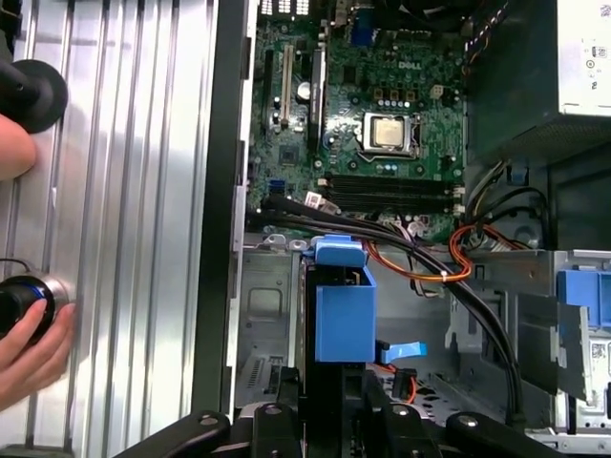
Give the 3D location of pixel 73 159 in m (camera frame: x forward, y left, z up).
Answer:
(0.419, 0.261, 0.083)

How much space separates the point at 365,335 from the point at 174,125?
15.01 inches

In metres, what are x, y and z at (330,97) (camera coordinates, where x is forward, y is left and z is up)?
(0.421, -0.028, 0.152)

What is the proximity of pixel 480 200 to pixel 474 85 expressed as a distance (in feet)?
0.43

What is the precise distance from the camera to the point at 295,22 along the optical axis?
42.4 centimetres

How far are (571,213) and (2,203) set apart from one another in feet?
2.02

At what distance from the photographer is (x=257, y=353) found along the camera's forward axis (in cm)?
40.6

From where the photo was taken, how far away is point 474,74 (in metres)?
0.42

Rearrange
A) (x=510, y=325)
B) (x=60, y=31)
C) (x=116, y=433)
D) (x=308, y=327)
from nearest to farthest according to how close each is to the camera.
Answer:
1. (x=308, y=327)
2. (x=510, y=325)
3. (x=116, y=433)
4. (x=60, y=31)

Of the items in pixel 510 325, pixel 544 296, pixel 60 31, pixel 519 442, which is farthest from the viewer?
pixel 60 31

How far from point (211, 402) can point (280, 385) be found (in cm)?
13.0

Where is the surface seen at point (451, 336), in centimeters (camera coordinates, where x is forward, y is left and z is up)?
(36.5, -14.1, -10.0)

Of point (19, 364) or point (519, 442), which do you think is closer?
point (519, 442)

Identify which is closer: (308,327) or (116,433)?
(308,327)

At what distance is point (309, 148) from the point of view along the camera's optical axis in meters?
0.41

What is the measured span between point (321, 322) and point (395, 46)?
39.4 cm

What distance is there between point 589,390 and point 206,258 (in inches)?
10.02

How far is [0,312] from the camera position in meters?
0.35

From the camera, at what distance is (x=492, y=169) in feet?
1.36

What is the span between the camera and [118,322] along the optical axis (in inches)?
16.12

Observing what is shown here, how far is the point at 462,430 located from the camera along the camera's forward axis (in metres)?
0.10

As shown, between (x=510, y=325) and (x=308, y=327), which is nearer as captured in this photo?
(x=308, y=327)

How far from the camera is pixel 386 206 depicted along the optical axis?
0.41 metres
